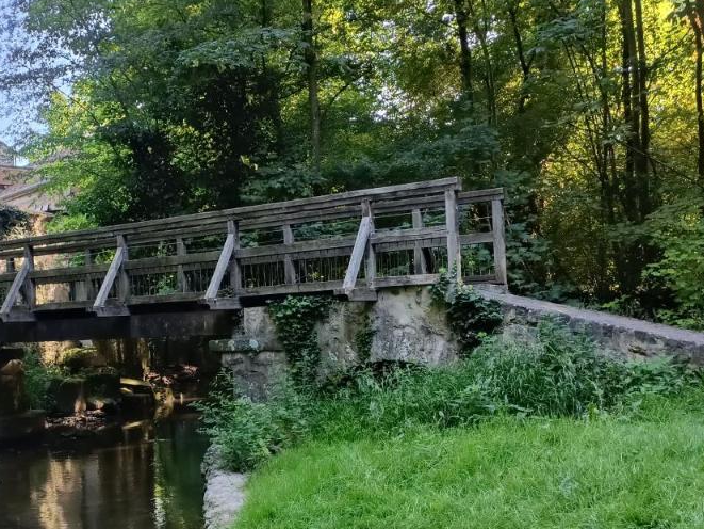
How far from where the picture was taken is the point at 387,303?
787 centimetres

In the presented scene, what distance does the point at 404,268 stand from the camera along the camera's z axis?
891 cm

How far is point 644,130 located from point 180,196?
8.66 metres

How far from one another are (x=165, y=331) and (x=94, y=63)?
21.7 ft

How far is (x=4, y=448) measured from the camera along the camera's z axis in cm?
1291

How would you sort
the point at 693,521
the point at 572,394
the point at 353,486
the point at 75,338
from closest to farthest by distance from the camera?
the point at 693,521 < the point at 353,486 < the point at 572,394 < the point at 75,338

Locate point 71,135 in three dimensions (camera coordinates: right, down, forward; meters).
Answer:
(-5.56, -2.52, 14.11)

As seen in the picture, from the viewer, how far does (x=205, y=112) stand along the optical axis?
46.0 feet

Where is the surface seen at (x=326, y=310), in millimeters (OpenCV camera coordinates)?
(-305, 543, 8189)

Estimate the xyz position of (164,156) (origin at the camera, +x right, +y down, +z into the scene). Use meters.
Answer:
(-3.76, -2.13, 14.33)

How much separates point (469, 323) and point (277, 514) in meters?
3.21

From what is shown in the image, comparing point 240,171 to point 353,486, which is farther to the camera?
point 240,171

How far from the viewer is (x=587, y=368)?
21.0 ft

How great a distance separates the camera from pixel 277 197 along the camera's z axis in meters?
13.2

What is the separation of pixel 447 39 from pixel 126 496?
33.8ft

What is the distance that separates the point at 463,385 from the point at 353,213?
261 centimetres

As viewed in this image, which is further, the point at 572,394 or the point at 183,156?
the point at 183,156

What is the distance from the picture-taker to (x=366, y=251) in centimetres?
810

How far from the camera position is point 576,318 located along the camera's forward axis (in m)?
6.82

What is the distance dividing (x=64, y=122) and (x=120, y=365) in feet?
23.1

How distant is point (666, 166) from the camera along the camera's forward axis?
12.9 meters

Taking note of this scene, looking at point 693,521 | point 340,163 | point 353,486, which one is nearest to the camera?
point 693,521
